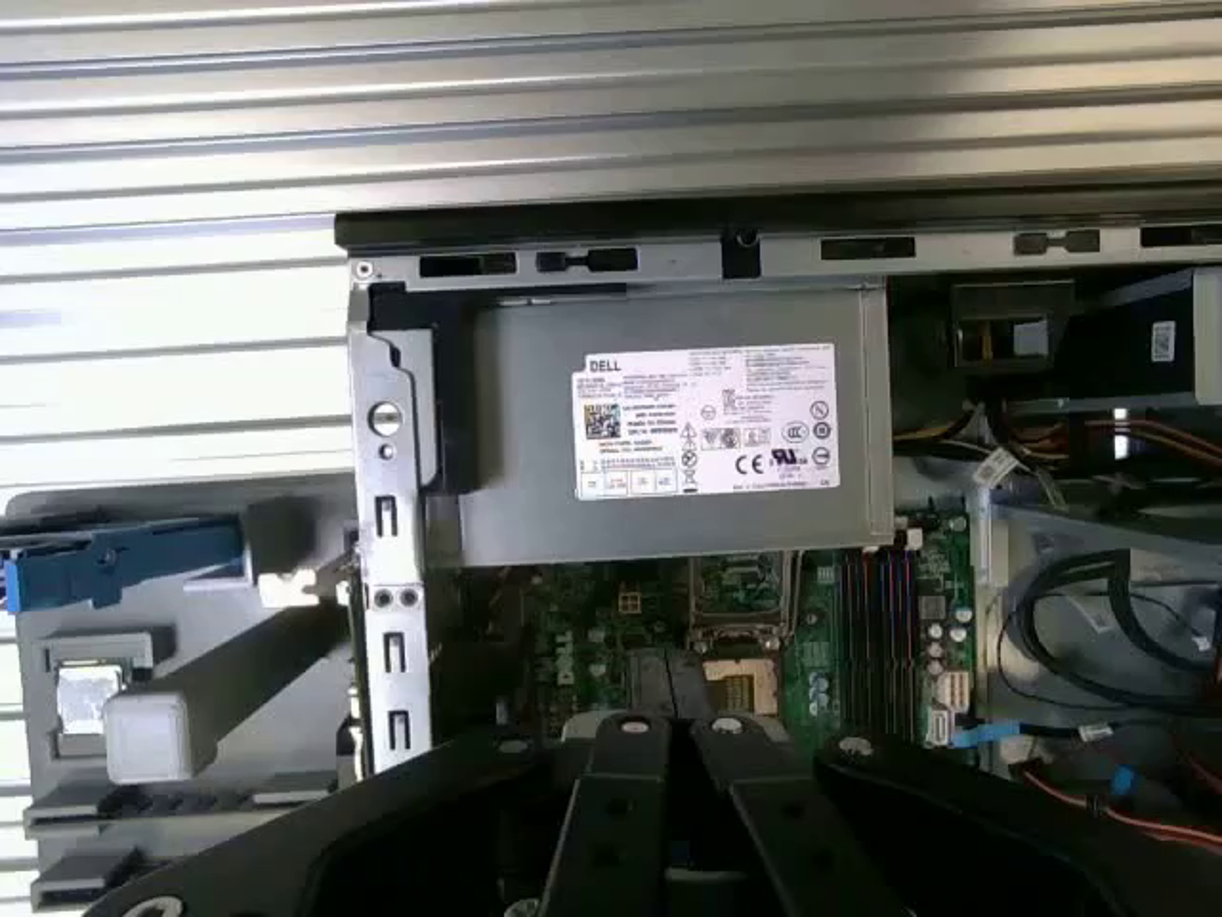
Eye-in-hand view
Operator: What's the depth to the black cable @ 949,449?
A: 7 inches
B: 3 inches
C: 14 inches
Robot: C: 14 inches
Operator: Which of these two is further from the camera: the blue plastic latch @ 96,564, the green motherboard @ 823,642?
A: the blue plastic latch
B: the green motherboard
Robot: B: the green motherboard
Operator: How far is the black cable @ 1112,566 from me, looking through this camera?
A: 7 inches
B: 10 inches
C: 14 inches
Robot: C: 14 inches
